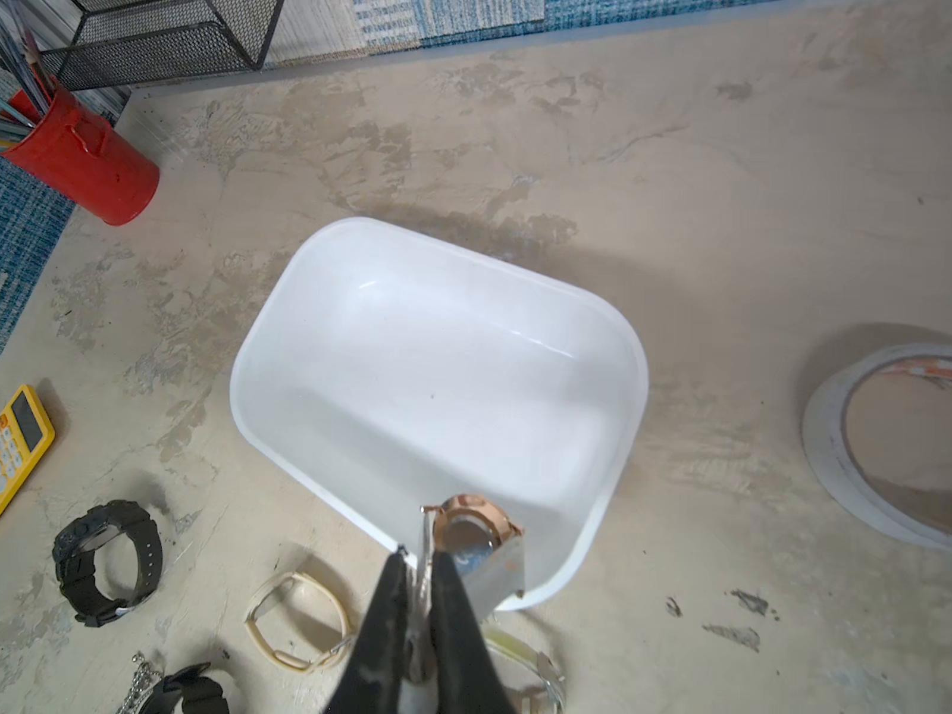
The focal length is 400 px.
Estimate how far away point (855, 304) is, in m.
0.241
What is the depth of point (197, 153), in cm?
49.6
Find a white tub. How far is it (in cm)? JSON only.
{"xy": [432, 373], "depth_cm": 30.8}
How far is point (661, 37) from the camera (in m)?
0.341
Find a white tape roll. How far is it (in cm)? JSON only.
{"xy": [868, 507], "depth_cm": 19.8}
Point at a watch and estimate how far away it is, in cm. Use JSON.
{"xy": [111, 519], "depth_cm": 31.3}
